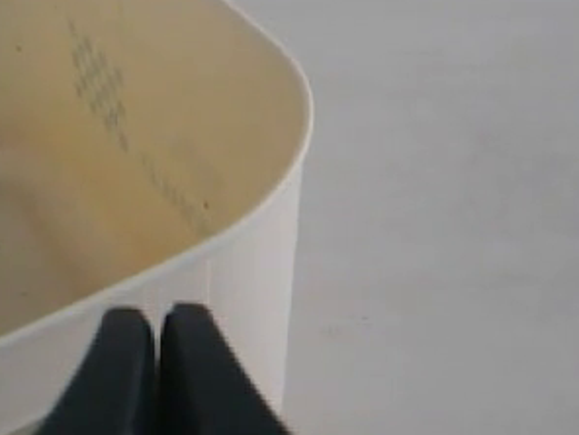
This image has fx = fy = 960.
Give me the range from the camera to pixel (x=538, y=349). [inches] It's 13.8 inches away.
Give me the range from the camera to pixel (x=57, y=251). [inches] It's 14.6 inches away.
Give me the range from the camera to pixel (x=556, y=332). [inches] It's 14.1 inches away.
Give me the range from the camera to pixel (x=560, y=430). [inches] It's 12.9 inches away.
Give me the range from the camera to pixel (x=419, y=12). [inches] It's 20.6 inches away.
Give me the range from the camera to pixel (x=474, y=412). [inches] It's 13.0 inches away.
